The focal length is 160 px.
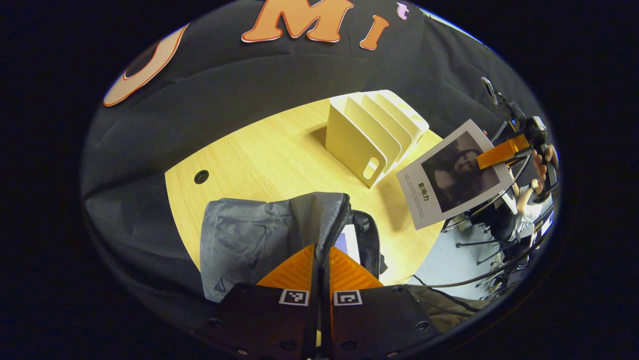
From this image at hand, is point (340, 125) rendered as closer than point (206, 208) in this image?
No

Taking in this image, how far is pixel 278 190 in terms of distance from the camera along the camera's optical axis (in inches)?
16.42

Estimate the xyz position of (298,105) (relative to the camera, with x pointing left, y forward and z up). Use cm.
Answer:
(9.1, 67.3, 42.2)

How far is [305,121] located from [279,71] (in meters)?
0.267

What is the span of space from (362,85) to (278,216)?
96.9 cm

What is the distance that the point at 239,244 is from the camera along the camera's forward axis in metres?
0.283

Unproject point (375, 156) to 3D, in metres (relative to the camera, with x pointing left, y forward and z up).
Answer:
(-0.140, 0.369, 0.076)

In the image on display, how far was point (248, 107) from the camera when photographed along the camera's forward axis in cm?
49.0

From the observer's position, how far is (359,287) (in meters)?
0.074

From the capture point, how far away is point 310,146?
1.761 ft

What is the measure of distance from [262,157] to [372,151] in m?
0.333

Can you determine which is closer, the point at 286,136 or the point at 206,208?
the point at 206,208

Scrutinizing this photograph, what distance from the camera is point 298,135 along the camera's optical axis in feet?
1.853

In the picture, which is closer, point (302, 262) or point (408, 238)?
point (302, 262)

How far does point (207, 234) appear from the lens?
28.2 centimetres

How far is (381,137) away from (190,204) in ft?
1.919

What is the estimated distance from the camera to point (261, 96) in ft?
1.581
